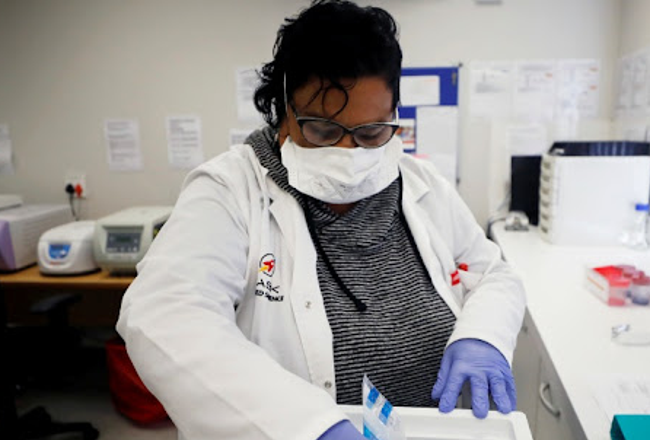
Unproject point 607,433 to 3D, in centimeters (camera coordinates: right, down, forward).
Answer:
(47, 36, 76)

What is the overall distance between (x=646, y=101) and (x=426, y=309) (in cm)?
178

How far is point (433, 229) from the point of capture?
1.08 meters

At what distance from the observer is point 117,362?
258cm

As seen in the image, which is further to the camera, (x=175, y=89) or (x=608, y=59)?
(x=175, y=89)

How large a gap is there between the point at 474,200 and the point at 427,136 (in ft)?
1.43

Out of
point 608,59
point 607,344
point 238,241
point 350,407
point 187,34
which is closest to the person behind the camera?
point 350,407

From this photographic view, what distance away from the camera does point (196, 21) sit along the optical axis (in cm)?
295

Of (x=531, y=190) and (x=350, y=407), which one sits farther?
(x=531, y=190)

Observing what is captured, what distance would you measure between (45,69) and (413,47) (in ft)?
6.79

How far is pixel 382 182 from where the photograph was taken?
101 cm

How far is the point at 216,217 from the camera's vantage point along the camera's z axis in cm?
90

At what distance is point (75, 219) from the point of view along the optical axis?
322 centimetres

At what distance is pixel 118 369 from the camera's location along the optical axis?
101 inches

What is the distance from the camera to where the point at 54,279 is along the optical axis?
2.53 meters

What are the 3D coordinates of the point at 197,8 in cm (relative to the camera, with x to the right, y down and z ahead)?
(-65, -111, 294)

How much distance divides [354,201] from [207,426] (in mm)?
519

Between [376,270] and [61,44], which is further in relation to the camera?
[61,44]

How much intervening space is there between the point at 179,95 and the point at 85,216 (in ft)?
3.04

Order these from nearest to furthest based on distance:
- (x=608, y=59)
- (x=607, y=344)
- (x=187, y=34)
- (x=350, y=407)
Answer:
(x=350, y=407) < (x=607, y=344) < (x=608, y=59) < (x=187, y=34)

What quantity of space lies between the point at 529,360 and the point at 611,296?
1.01 feet

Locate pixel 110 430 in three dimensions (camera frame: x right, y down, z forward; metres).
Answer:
(-1.01, 1.02, 2.52)

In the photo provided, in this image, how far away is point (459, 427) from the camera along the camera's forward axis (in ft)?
2.19
